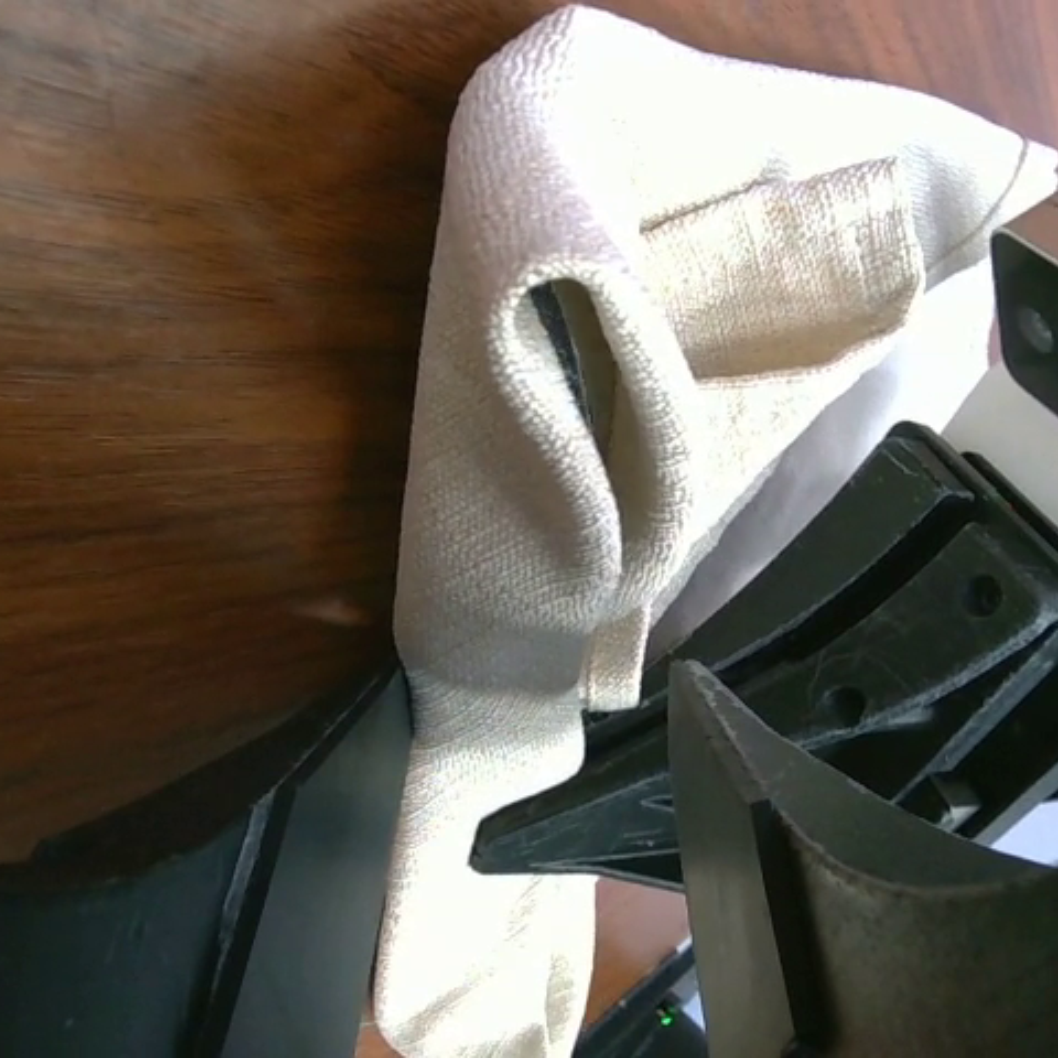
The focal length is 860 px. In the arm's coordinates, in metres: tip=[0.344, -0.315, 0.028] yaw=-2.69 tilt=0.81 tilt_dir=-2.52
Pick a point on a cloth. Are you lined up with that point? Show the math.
Cloth: at (693, 241)
Going straight down, the gripper lands at: (535, 677)
Gap right in the image ≈ 0.045 m
Gap up in the image ≈ 0.061 m
Image right, in the arm's axes = (cos(yaw), sin(yaw)) = (cos(-2.69), sin(-2.69)) = (-0.900, -0.436)
Image up, in the arm's axes = (-sin(yaw), cos(yaw)) = (0.436, -0.900)
Move = gap right × image right + gap up × image up = 0.045 × (-0.900, -0.436) + 0.061 × (0.436, -0.900) = (-0.014, -0.075) m
Target = tip + move = (0.344, -0.315) + (-0.014, -0.075) = (0.330, -0.390) m
Length of the move = √((-0.014)² + (-0.075)²) = 0.076 m
Lined up (within 0.02 m)? 0.076 ≥ 0.02, so no
